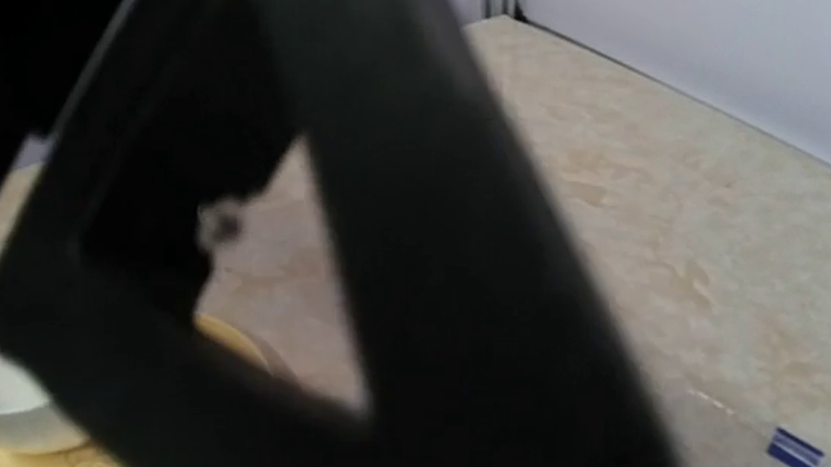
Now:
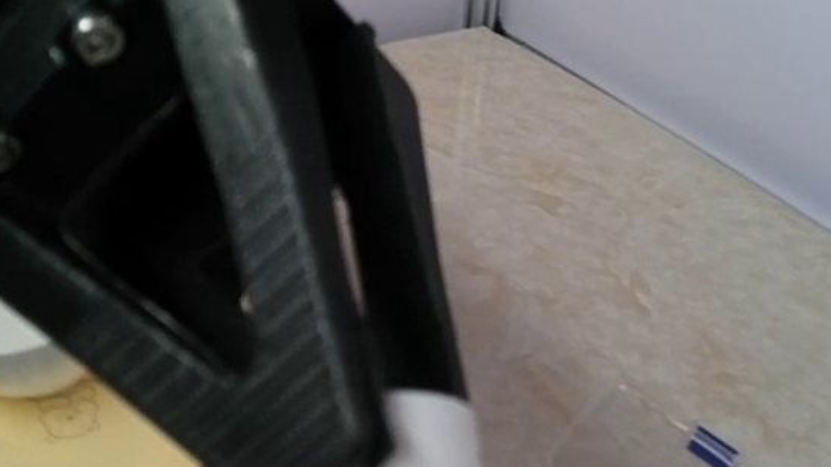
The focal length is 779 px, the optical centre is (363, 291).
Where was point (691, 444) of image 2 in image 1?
[770, 448]
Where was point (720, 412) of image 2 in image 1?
[796, 408]
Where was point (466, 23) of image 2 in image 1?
[486, 13]
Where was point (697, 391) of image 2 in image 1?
[770, 386]
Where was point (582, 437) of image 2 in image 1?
hidden
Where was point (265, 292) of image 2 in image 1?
moved
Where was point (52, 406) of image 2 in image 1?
[80, 459]
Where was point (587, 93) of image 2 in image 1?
[619, 74]
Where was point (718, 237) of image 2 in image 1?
[774, 214]
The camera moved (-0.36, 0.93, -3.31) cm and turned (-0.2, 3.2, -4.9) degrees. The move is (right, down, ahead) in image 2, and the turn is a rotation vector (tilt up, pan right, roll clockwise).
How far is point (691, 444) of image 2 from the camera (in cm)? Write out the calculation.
Same point in image 1: (770, 448)
Lens distortion: too large to triangulate
Depth ≈ 38.5 cm
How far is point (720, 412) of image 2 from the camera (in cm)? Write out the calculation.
Same point in image 1: (796, 408)
Lens distortion: too large to triangulate
Depth ≈ 43.2 cm
